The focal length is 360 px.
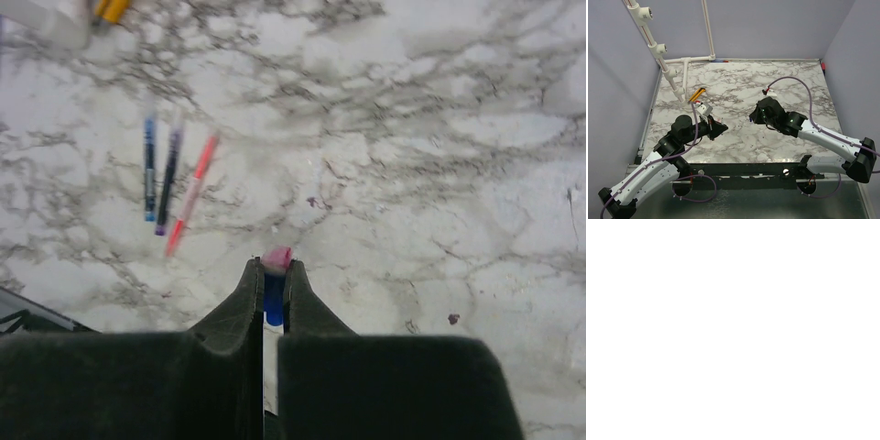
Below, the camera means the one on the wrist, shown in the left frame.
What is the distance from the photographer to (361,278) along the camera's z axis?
31.0cm

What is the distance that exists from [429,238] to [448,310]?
0.058 meters

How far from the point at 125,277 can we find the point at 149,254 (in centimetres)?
4.9

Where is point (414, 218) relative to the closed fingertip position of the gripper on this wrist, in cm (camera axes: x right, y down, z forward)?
(10.3, -2.3, 14.3)

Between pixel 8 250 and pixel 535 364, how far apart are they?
2.115ft

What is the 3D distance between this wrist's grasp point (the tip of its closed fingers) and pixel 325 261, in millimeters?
177

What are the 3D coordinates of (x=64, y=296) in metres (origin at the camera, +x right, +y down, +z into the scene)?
(-0.303, 0.097, 0.465)

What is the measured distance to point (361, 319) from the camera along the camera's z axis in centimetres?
31.1

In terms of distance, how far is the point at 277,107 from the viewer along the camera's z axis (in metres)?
0.340

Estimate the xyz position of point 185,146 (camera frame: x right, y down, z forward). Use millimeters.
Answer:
(-117, -81, 382)

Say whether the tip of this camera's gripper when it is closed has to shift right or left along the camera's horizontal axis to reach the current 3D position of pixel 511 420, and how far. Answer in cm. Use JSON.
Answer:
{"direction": "right", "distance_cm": 2.3}

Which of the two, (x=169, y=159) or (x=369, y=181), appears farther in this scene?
(x=169, y=159)

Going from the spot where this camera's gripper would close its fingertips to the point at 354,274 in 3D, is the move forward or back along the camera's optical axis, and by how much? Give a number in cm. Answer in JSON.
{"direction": "forward", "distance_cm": 16.4}

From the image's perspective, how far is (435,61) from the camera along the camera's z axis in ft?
0.933

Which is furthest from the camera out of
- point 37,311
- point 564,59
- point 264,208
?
point 37,311

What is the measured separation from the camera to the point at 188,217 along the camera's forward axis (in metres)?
0.382

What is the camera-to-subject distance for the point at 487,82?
0.886 ft

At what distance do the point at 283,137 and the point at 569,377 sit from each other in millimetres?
293

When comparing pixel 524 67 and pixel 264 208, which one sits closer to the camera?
pixel 524 67

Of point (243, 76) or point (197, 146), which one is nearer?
point (243, 76)

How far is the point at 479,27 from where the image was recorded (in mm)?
272

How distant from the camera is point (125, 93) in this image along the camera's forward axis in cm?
41.7

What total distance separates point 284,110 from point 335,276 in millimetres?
161

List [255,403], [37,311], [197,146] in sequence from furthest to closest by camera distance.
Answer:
[37,311]
[197,146]
[255,403]

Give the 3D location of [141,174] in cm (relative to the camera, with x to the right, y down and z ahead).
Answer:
(-17.6, -5.5, 40.7)

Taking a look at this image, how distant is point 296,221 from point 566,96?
225 mm

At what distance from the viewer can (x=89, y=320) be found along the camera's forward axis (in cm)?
44.7
